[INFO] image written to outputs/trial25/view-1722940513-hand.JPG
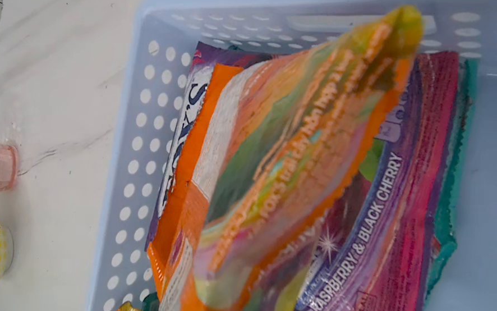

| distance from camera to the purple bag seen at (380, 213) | 182 millimeters |
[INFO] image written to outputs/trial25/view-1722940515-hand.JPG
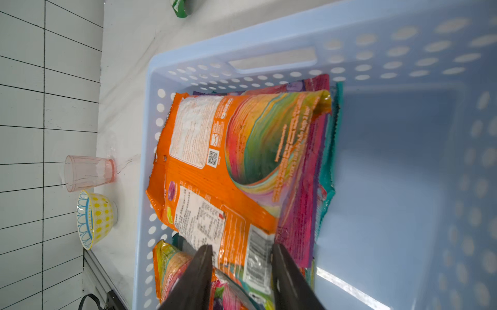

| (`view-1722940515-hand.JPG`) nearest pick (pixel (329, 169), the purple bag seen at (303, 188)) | the purple bag seen at (303, 188) |
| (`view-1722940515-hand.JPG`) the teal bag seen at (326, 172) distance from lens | 137 millimeters |
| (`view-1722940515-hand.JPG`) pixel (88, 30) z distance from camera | 472 millimeters |
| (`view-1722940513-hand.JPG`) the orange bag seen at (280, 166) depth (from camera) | 81 millimeters |
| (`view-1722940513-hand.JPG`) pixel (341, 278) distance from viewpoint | 182 millimeters |
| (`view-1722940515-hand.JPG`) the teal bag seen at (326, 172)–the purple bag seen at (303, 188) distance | 38 millimeters |
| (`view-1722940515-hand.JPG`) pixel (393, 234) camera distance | 133 millimeters |
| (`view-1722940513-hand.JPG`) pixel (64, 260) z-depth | 389 millimeters |
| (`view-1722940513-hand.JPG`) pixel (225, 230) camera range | 84 millimeters |
